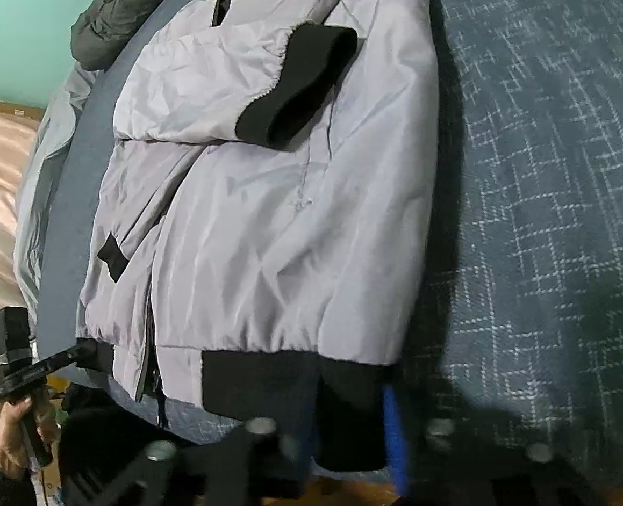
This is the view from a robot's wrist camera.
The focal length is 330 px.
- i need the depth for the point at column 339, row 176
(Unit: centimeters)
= 13.2
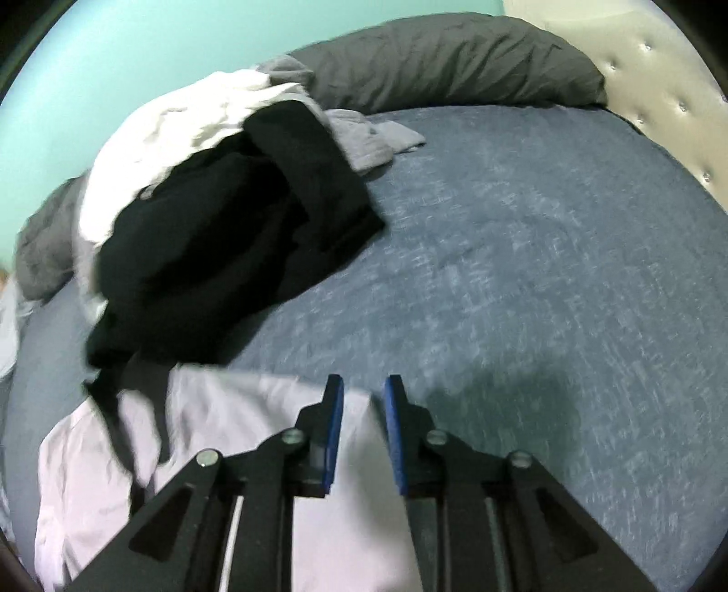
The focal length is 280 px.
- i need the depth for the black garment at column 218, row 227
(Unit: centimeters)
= 19.6
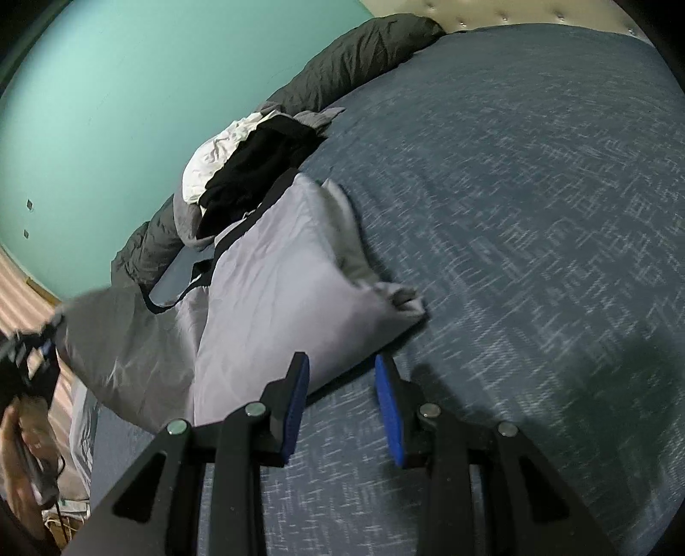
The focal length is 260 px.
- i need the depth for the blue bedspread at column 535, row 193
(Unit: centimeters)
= 13.5
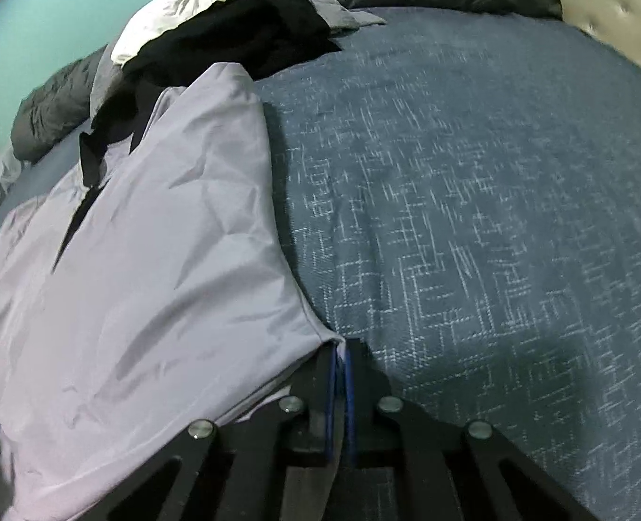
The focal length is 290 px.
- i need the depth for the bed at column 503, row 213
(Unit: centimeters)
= 12.5
